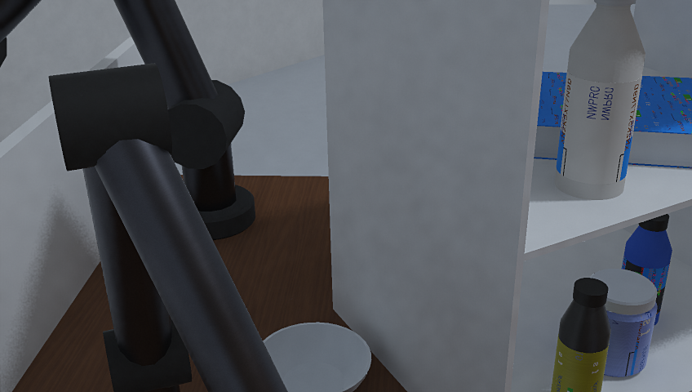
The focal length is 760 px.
From the camera's viewpoint, is the bottle near x=600, y=104 closer in than the bowl near x=319, y=357?

Yes

Which one is more distant from the lens: the jar near x=628, y=320 or the point at x=268, y=85?

The point at x=268, y=85

Tell me how far it is between the point at x=1, y=96 and the bottle near x=600, y=104. Use cm.

284.0 centimeters

Which has more distance from the camera: the point at x=626, y=239 or the point at x=689, y=321?

The point at x=626, y=239

Distance from the jar near x=628, y=320 to the bowl near x=319, y=357, in cm?

32.6 centimeters

I wonder if the point at x=317, y=346 is further away from the camera than the point at x=1, y=96.

No

